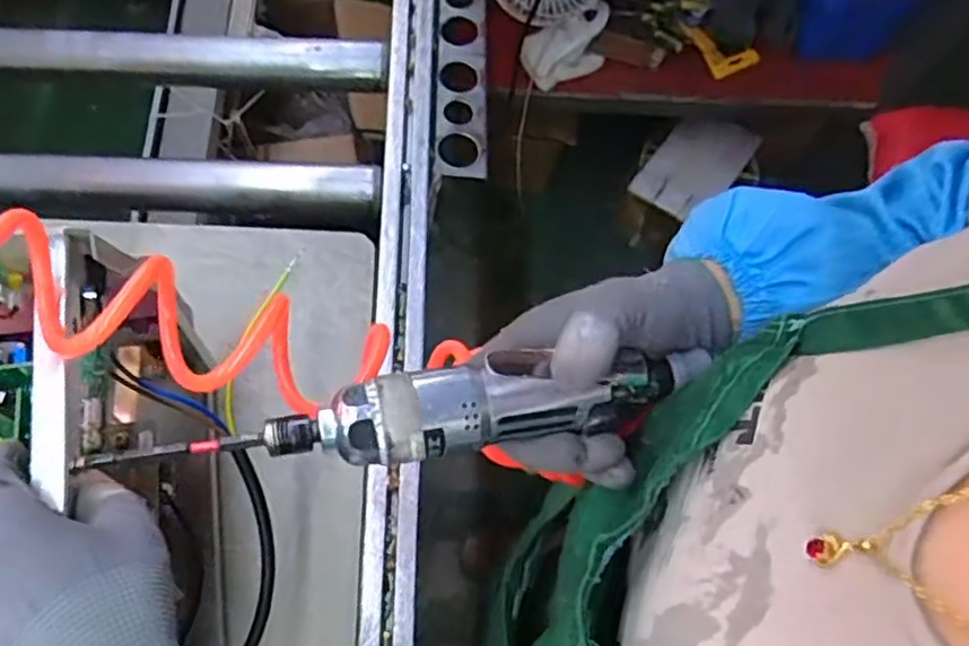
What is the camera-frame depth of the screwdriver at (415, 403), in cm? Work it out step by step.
Edge pixels: (89, 463), (673, 377)
Actual size parallel to the image plane ~ 26.4 cm
Size in pixels = sqrt((673 - 89)**2 + (463 - 377)**2) = 590 px
Focal length ~ 720 px
Depth = focal length * actual size / size in pixels = 720 * 26.4 / 590 = 32.2 cm
